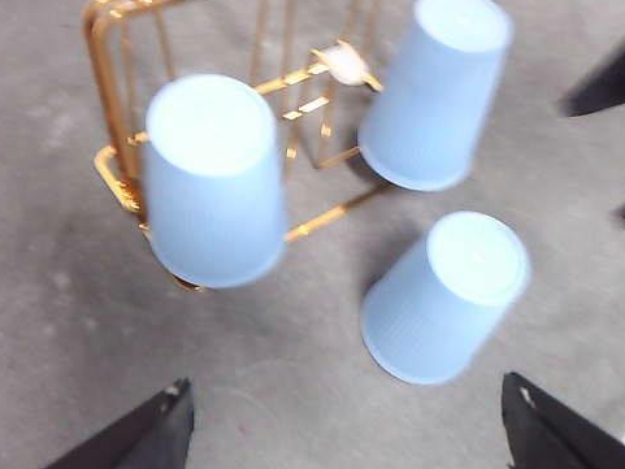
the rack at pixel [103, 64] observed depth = 28.1 centimetres
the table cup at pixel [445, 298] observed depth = 30.6 centimetres
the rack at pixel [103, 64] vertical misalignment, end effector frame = up by 5.6 centimetres
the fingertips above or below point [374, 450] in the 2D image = above
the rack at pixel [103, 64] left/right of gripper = left
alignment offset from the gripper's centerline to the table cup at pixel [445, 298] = right by 4.9 centimetres / down by 5.8 centimetres
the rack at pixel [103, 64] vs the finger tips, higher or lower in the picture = higher
